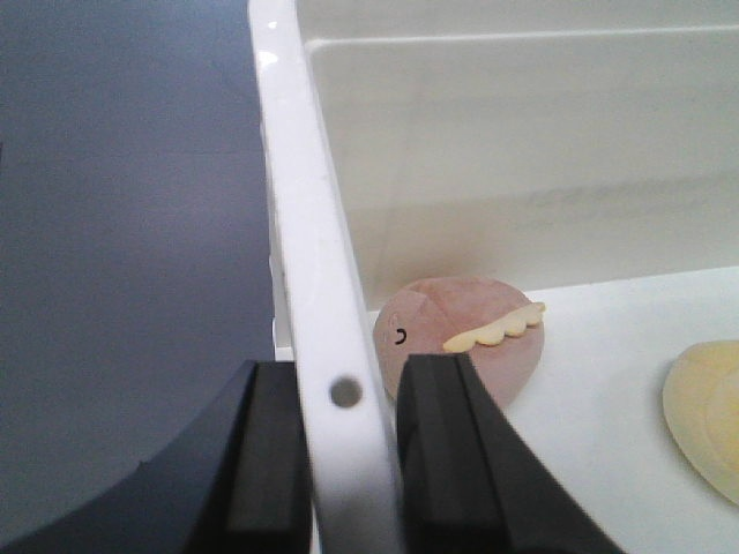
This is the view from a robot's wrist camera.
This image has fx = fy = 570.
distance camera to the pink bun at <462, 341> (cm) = 29
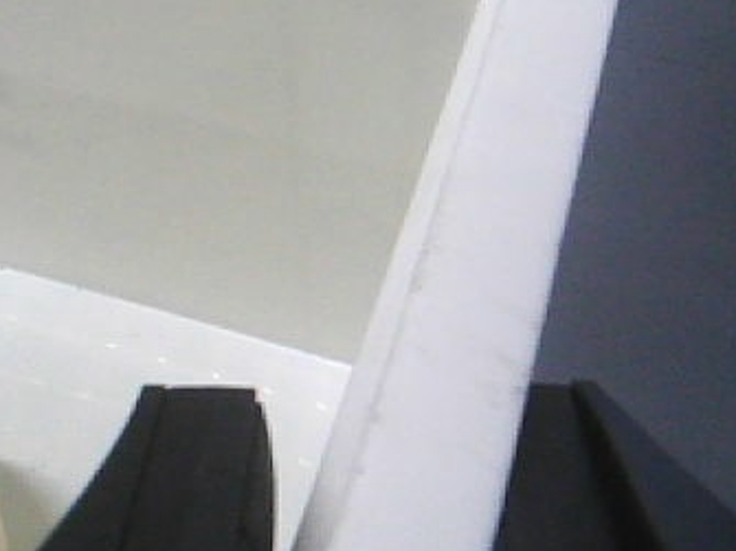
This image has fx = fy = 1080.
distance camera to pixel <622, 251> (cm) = 127
